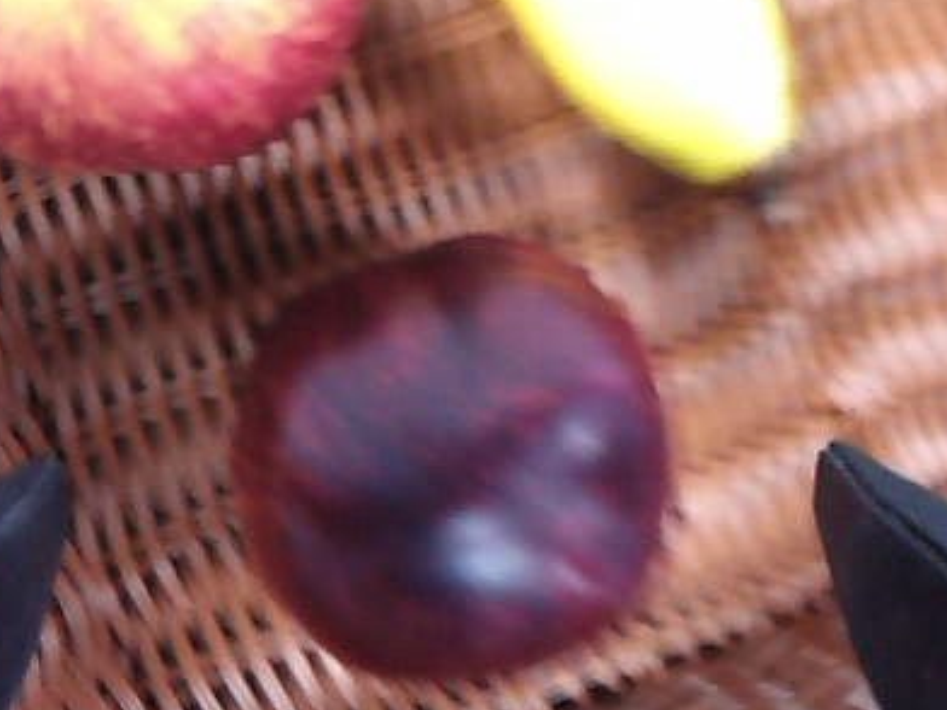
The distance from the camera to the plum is 12.5 centimeters.
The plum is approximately 5.6 centimeters in width.
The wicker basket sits 17.0 centimeters from the camera.
